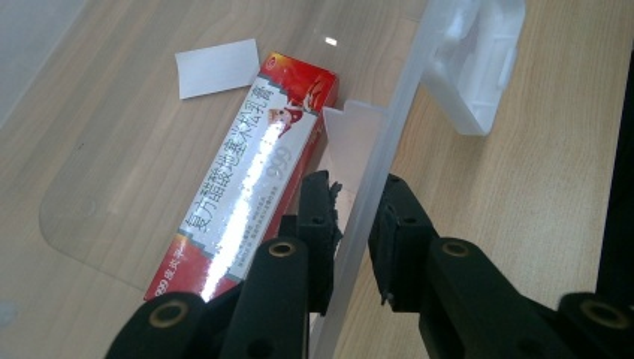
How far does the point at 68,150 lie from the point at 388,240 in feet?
0.699

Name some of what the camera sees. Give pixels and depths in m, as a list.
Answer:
- white paper slip (217, 68): 0.207 m

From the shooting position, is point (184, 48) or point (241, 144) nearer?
point (241, 144)

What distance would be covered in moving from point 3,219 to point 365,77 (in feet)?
0.768

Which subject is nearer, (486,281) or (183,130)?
(486,281)

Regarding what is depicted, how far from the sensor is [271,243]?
7.6cm

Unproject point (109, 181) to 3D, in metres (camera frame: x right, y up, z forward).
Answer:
(-0.124, -0.001, 0.194)

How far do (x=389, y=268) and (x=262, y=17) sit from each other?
0.199 meters

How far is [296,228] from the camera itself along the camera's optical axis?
79mm

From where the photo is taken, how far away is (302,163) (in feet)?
0.557

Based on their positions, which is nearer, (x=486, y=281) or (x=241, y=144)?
(x=486, y=281)

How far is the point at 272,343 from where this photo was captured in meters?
0.049

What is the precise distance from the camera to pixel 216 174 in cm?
16.5

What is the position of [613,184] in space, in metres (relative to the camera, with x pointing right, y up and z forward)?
(0.178, -0.003, 0.193)

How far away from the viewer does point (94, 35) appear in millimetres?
224

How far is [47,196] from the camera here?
0.636 ft

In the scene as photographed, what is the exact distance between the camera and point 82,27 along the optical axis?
226 millimetres
